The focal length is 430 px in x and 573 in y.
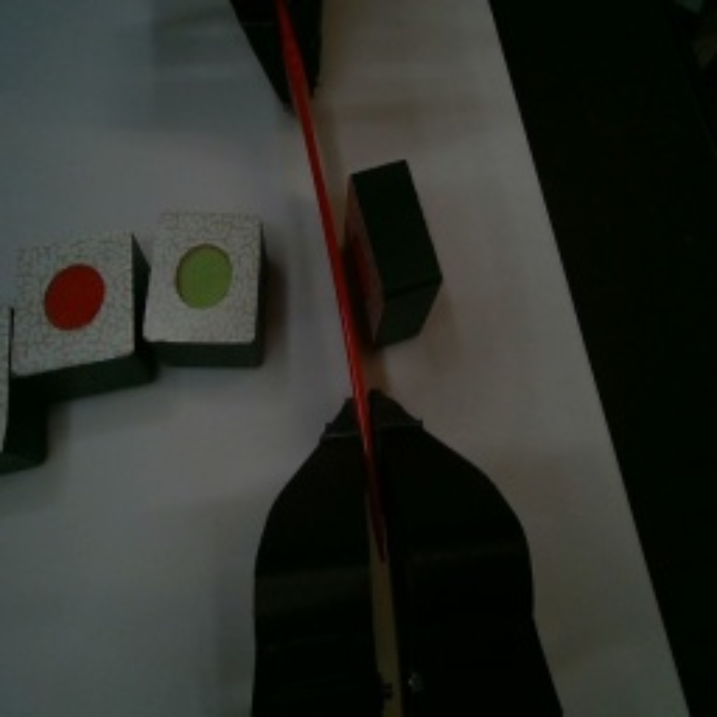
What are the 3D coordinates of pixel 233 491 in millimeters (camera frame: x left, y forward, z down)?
(38, 132, 29)

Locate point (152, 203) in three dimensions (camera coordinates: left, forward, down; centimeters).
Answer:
(7.3, 15.1, -4.3)

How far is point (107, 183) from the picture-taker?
0.152m

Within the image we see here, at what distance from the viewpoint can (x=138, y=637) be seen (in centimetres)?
12.2

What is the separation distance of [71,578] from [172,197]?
97mm

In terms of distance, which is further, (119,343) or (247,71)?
(247,71)

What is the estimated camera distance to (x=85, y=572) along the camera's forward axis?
0.124 metres

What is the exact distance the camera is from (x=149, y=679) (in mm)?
119

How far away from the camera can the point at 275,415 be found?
0.451ft

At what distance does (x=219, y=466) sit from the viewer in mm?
133

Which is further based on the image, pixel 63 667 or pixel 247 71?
pixel 247 71

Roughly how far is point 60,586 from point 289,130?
135 mm

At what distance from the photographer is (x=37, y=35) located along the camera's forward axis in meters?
0.163

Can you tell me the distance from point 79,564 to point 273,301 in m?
0.082

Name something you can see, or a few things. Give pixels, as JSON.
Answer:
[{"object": "board", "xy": [169, 113]}, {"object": "knife", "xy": [329, 211]}]

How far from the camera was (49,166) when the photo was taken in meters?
0.151
